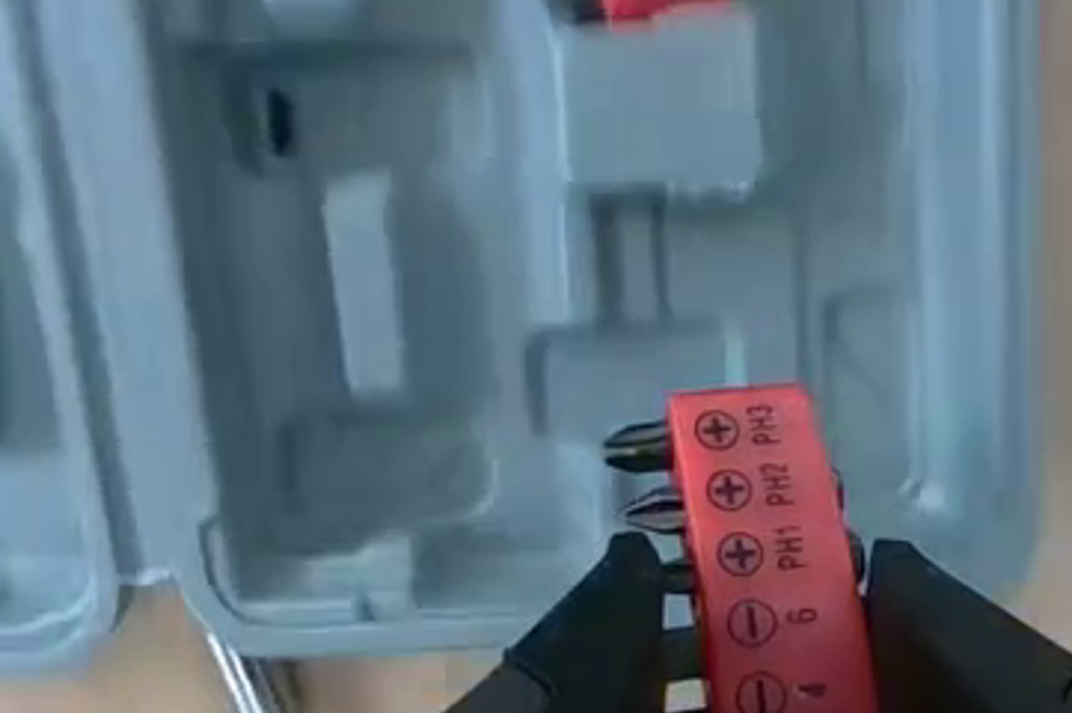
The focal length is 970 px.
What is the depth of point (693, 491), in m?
0.101
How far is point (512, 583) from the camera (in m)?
0.159
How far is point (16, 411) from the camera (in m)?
0.158
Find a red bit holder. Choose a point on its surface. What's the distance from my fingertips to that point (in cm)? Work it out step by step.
Where the fingertips would meet: at (756, 584), depth ≈ 11.0 cm
Red bit holder: at (767, 542), depth ≈ 9.9 cm
Forward = object depth - fingertip depth = 9.9 - 11.0 = -1.1 cm
Right of the fingertips ≈ 0.0 cm
Down from the fingertips ≈ -0.6 cm
Straight-line distance = √(forward² + right² + down²) = √((-1.1)² + 0.0² + (-0.6)²) = 1.3 cm
